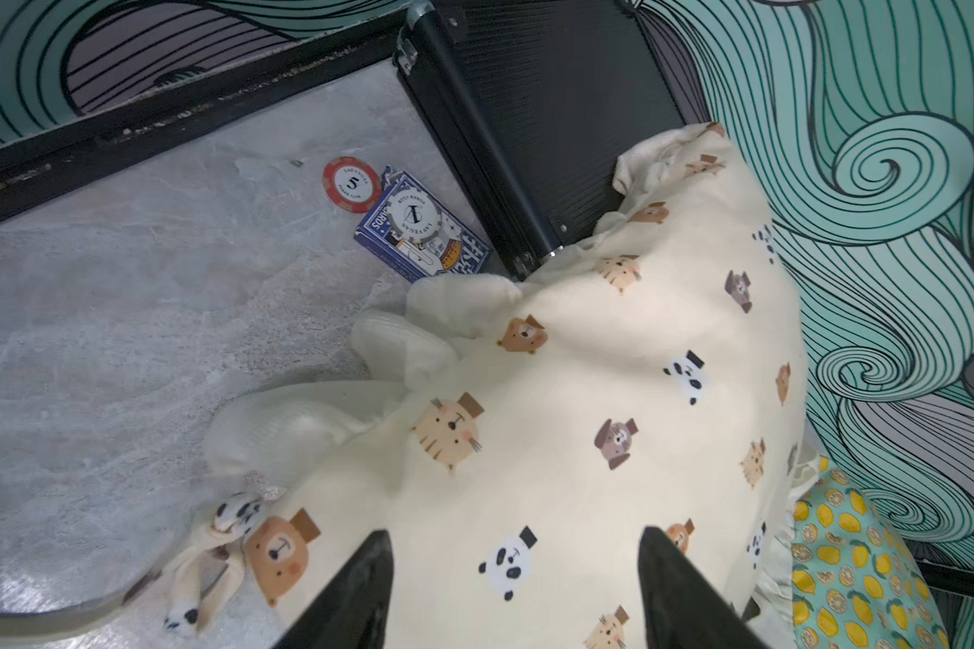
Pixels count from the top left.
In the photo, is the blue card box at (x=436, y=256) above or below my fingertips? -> Above
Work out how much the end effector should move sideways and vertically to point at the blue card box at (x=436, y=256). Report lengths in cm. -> Left by 6.1 cm; up by 1.0 cm
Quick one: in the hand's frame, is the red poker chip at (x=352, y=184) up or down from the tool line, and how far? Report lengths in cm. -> Up by 5.6 cm
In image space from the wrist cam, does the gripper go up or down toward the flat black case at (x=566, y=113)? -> Up
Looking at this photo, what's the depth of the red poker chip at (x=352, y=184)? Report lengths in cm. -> 26.9 cm
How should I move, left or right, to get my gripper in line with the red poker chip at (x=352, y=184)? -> Left
